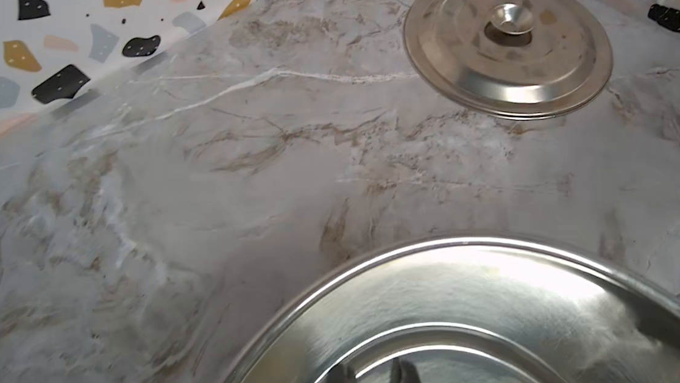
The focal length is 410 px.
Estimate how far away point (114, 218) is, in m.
0.386
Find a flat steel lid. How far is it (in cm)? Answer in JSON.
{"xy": [507, 49], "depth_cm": 49.7}
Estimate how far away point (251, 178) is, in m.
0.411
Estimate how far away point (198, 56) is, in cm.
50.9
